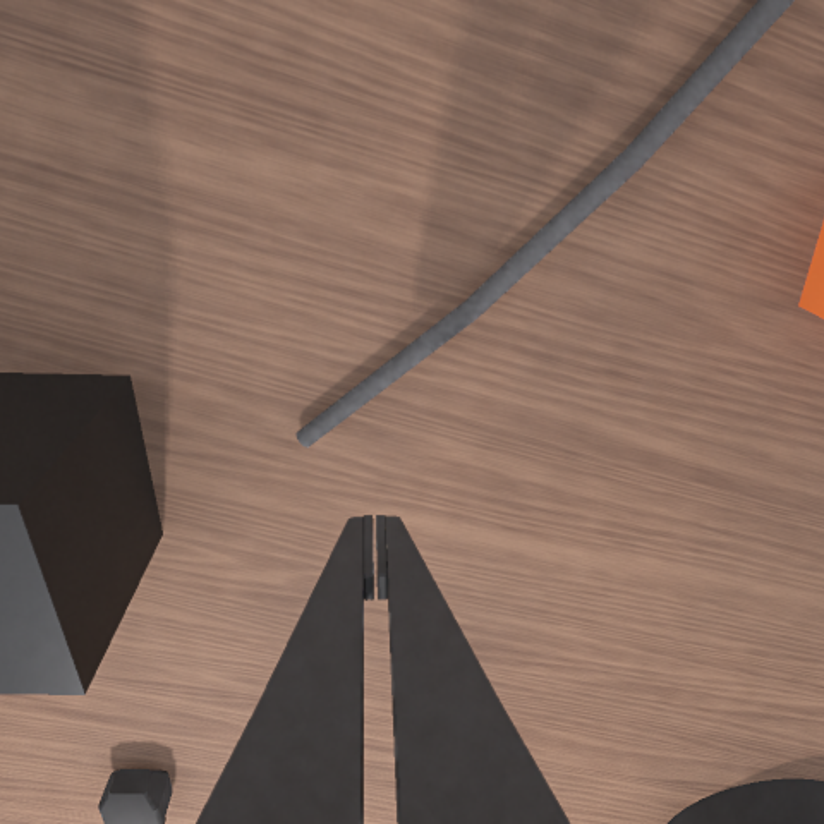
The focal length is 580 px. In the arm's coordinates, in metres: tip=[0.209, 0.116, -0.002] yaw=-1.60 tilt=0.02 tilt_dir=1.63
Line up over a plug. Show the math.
Plug: at (136, 797)
Spot straight below the gripper: (375, 456)
Error right in the picture ≈ -0.093 m
Error up in the picture ≈ -0.144 m
Picture right, in the arm's axes = (cos(yaw), sin(yaw)) = (cos(-1.60), sin(-1.60)) = (-0.029, -1.000)
Picture up, in the arm's axes = (-sin(yaw), cos(yaw)) = (1.000, -0.029)
Move = error right * picture right + error up * picture up = -0.093 * (-0.029, -1.000) + (-0.144) * (1.000, -0.029) = (-0.141, 0.097) m
Target = tip + move = (0.209, 0.116) + (-0.141, 0.097) = (0.068, 0.213) m
Distance to move = sqrt((-0.141)^2 + 0.097^2) = 0.171 m
Lined up before moving (within 0.02 m)? 0.171 >= 0.02, so no
